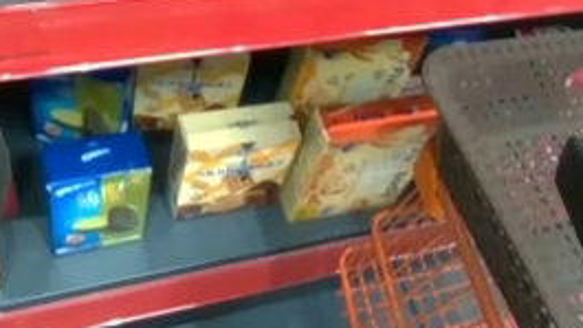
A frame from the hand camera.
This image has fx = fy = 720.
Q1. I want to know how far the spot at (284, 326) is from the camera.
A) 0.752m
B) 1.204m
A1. B

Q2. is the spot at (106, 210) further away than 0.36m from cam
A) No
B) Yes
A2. B

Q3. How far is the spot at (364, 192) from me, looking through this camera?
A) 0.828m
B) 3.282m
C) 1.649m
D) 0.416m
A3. A

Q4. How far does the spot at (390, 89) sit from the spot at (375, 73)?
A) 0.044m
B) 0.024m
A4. A

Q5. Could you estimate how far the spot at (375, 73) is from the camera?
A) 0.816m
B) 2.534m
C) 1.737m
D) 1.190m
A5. A

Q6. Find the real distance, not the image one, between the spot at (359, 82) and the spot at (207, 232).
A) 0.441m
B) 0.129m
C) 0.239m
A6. C

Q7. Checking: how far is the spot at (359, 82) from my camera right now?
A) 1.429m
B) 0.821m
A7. B

